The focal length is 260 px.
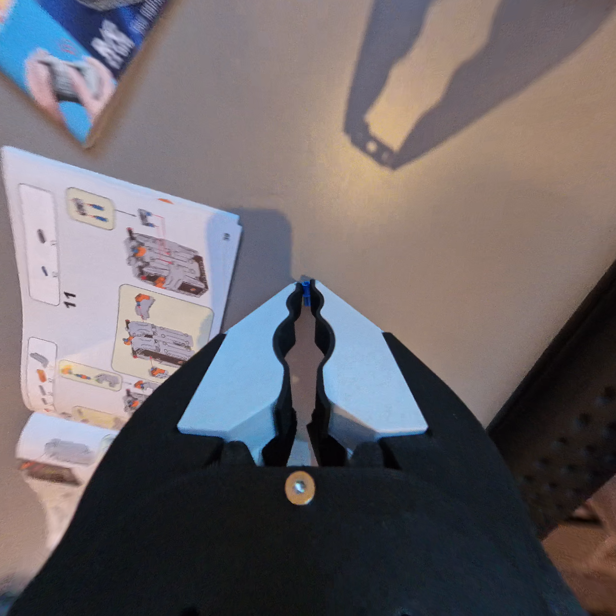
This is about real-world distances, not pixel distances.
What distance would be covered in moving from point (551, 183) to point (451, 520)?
177 mm

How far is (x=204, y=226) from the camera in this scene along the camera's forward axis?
14.9 cm

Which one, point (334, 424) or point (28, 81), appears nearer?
point (334, 424)

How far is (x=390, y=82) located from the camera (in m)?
0.124

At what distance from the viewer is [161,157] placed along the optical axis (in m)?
0.137

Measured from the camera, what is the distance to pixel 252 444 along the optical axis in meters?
0.070

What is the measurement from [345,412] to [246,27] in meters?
0.166

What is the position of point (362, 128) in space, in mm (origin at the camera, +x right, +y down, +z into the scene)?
(28, -91, 132)

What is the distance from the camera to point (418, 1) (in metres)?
0.113

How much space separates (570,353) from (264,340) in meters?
0.199

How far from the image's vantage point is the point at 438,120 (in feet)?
0.426

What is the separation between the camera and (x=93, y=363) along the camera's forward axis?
0.586 ft

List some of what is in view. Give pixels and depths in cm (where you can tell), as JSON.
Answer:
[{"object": "small blue pin", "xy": [305, 292]}, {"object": "grey table", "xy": [416, 233], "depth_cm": 15.1}, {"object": "open instruction booklet", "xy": [110, 293], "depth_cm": 16.4}]

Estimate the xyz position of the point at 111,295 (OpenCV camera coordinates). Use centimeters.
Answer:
(-12.5, -0.8, 16.4)

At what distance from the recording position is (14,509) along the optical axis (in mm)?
245

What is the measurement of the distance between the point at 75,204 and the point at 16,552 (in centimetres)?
38.2

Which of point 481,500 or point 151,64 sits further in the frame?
point 151,64

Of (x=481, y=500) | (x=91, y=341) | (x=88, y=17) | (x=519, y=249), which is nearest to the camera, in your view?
(x=481, y=500)
